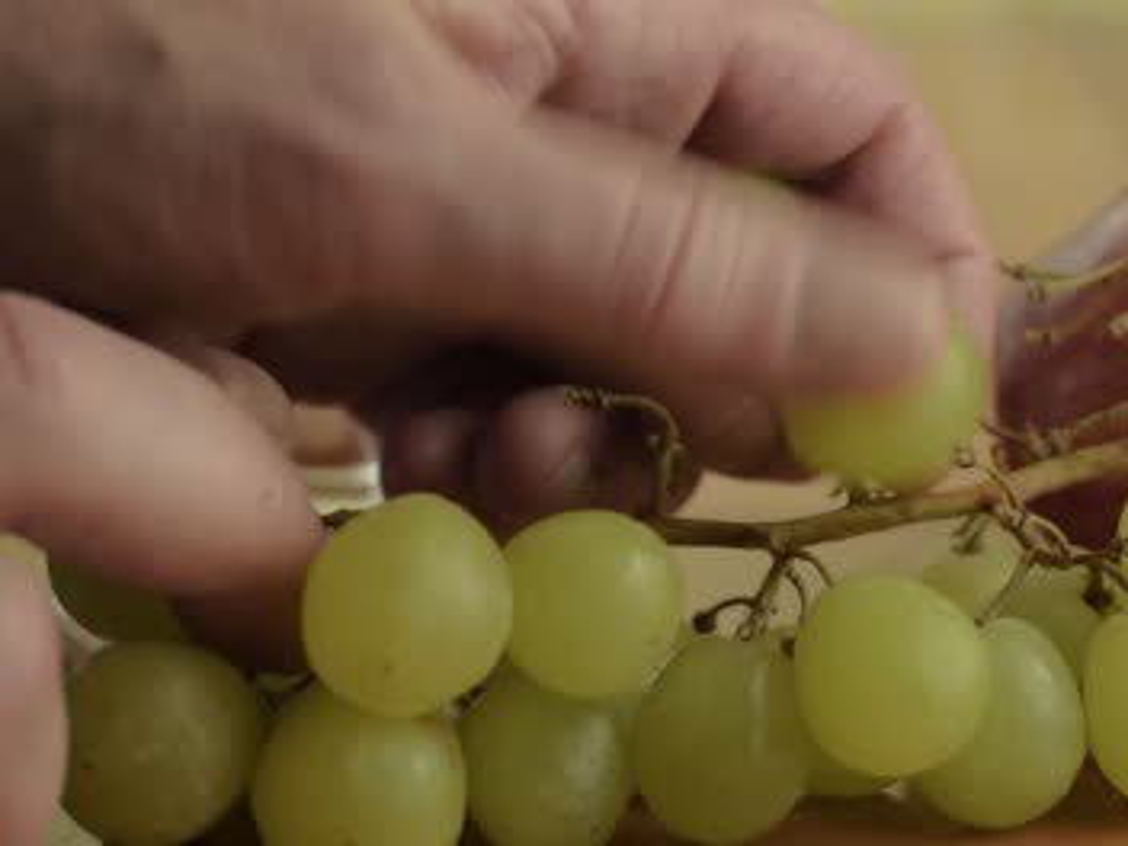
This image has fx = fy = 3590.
> the depth at the green grape @ (408, 607)?
314 millimetres.
> I want to know how far the green grape @ (408, 607) is from the grape stem @ (1059, 469).
83 millimetres.
> How much jaw opening does the green grape @ (408, 607) require?
19 millimetres.
> how far away is the grape stem from the camera in this shot
369 millimetres.
